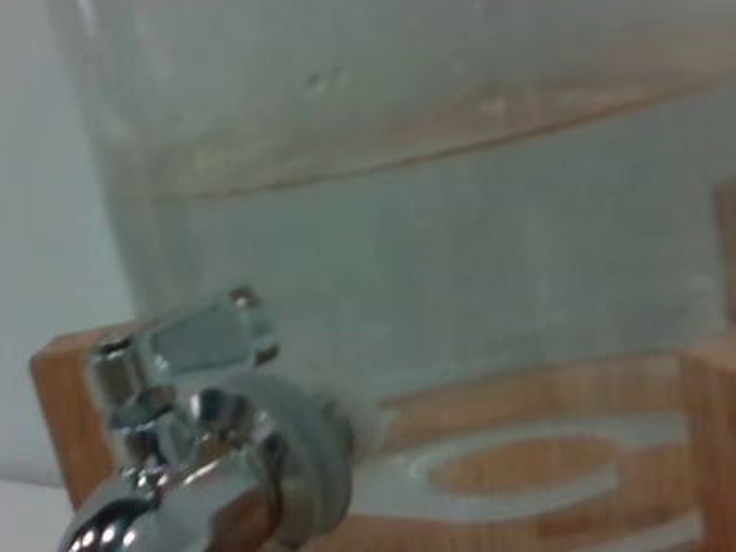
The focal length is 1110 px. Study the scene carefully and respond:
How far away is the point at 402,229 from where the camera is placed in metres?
0.18

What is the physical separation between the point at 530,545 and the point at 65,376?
0.396 feet

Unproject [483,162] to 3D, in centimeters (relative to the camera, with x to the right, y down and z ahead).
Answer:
(1.9, -1.8, 18.1)

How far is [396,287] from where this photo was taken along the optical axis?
0.619 feet

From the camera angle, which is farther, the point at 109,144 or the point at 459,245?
the point at 109,144

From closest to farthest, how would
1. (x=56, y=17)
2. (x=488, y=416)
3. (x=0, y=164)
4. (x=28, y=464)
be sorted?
(x=488, y=416) < (x=56, y=17) < (x=0, y=164) < (x=28, y=464)

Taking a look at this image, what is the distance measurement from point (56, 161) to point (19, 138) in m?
0.02

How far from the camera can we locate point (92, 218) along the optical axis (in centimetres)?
47.5

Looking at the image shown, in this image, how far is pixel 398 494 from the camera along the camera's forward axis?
0.20 m

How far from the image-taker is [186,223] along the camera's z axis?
7.77 inches

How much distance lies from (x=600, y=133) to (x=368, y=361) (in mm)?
55

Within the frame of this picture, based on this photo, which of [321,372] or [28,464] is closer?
[321,372]

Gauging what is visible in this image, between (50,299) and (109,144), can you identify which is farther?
(50,299)

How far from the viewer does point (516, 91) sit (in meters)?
0.18

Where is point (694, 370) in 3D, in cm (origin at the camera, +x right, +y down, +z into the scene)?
(5.2, 1.5, 18.0)

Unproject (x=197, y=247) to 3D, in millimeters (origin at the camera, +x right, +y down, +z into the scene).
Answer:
(-30, -5, 197)

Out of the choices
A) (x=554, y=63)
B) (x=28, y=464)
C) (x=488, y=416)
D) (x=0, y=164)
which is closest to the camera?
(x=554, y=63)

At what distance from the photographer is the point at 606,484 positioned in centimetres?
19.8

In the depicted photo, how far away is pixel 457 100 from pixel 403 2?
0.02 m

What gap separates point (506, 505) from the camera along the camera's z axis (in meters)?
0.20

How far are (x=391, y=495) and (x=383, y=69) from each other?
0.255ft

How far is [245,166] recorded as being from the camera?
0.19m

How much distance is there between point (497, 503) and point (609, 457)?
0.070ft
